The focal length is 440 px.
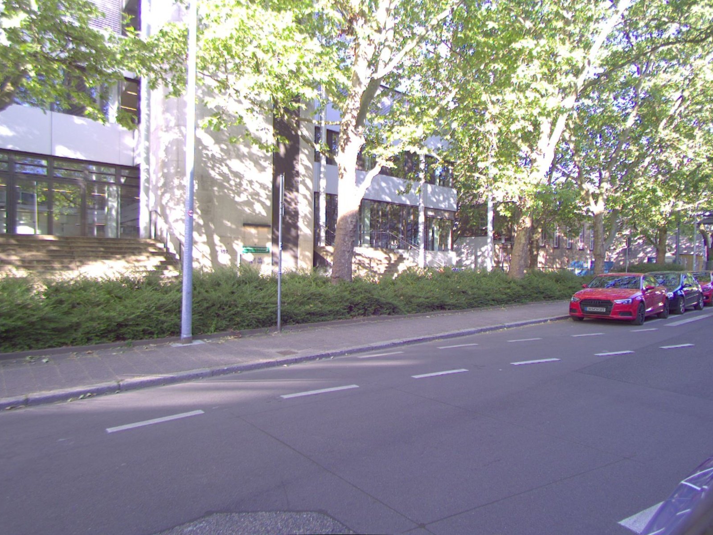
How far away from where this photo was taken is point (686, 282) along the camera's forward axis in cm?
1593

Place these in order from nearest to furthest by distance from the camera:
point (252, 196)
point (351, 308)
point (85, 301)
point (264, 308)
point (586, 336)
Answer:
point (85, 301) < point (264, 308) < point (586, 336) < point (351, 308) < point (252, 196)

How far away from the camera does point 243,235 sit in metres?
17.6

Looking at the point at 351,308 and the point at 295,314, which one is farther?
the point at 351,308

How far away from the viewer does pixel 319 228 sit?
69.6ft

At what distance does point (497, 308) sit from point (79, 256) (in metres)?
13.3

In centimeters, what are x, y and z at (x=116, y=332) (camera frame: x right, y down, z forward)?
(-410, 106, 741)

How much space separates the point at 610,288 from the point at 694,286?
19.1 feet

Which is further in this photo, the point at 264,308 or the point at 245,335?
the point at 264,308

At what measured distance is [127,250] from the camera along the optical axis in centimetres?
1448

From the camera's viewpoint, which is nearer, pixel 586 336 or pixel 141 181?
pixel 586 336

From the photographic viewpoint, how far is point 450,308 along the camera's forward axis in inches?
532

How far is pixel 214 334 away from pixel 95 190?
25661 mm

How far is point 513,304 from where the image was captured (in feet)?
51.8

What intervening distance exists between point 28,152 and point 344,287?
48.0ft

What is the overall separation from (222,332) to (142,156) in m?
10.4

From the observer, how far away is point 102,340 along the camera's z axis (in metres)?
7.21

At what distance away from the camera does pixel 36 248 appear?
42.0 feet

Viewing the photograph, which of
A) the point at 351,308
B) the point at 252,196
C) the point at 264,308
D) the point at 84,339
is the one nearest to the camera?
the point at 84,339

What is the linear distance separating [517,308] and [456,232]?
27.8 m

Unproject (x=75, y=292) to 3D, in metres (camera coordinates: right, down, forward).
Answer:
(-5.08, 0.43, 7.80)

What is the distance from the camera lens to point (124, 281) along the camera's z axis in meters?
8.91

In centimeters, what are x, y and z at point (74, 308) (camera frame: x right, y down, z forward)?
(-483, 67, 740)
